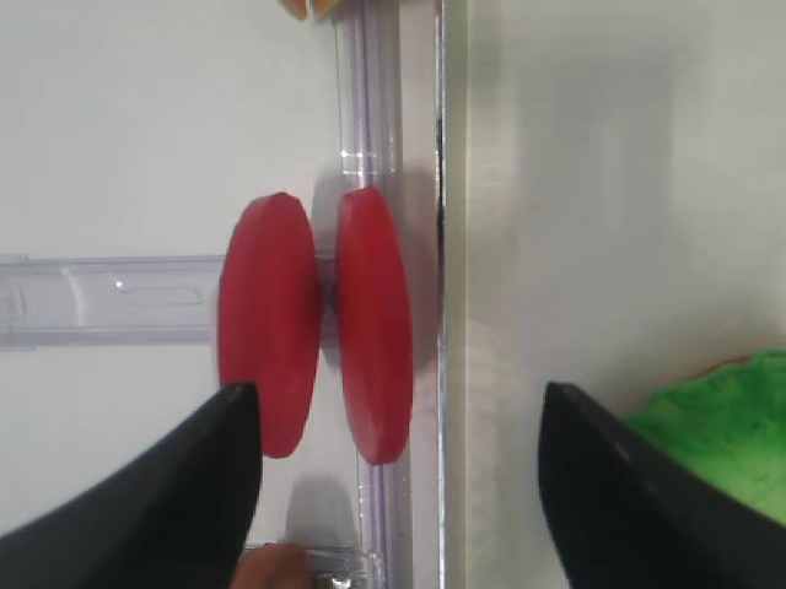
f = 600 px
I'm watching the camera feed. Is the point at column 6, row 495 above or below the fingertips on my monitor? below
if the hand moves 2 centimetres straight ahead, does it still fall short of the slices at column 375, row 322 yes
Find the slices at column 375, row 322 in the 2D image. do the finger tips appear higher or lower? lower
